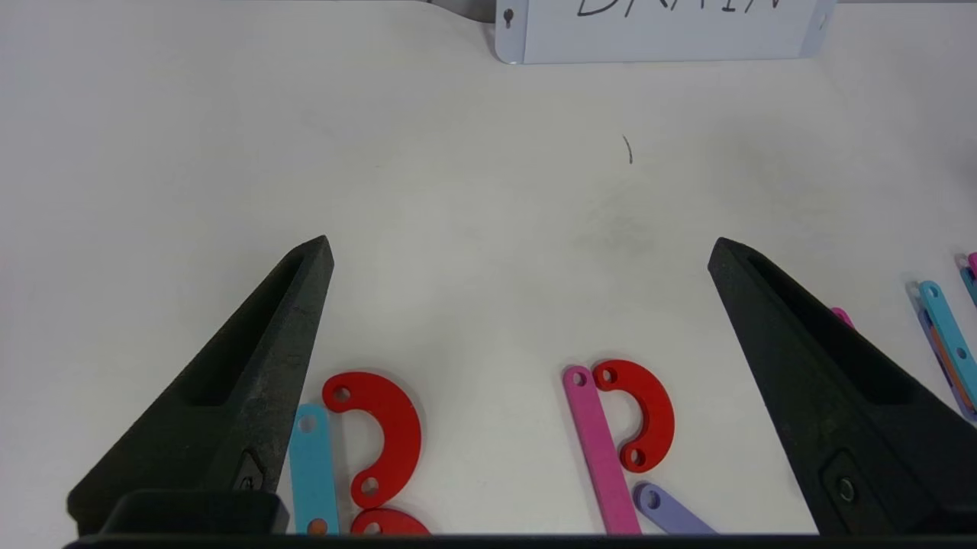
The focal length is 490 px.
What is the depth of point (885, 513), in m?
0.070
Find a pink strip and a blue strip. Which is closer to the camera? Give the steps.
Pink strip: pixel (615, 505), depth ~ 27.9 cm
Blue strip: pixel (310, 448), depth ~ 24.9 cm
Comparison: 24.9 < 27.9
Closer: blue strip
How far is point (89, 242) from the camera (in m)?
0.274
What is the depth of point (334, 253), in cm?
30.3
